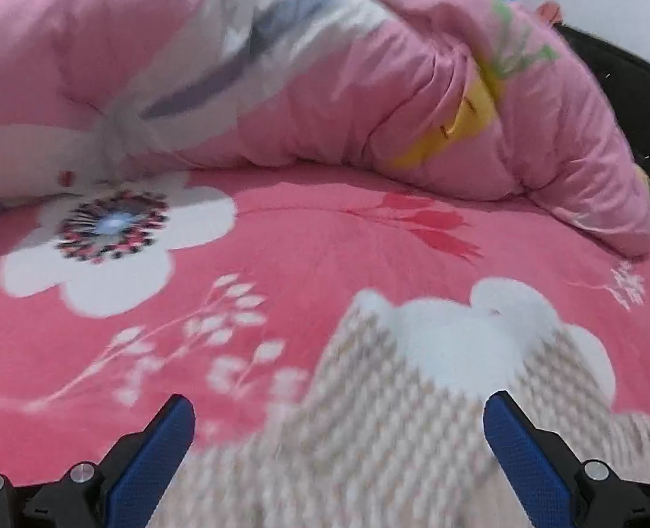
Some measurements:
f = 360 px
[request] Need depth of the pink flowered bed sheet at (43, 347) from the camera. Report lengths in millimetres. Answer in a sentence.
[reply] The estimated depth of the pink flowered bed sheet at (43, 347) from the camera is 208 millimeters.
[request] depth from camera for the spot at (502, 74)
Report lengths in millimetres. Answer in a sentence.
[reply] From the look of it, the spot at (502, 74) is 355 millimeters from the camera.
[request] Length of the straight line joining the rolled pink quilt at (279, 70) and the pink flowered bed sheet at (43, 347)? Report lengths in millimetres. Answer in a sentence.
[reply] Between the rolled pink quilt at (279, 70) and the pink flowered bed sheet at (43, 347), the distance is 325 millimeters.
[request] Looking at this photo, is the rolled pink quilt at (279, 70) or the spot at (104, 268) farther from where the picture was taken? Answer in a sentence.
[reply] Of the rolled pink quilt at (279, 70) and the spot at (104, 268), the more distant from the viewpoint is the rolled pink quilt at (279, 70).
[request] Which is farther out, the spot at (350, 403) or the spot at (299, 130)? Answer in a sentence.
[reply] Of the spot at (350, 403) and the spot at (299, 130), the camera is farther from the spot at (299, 130).
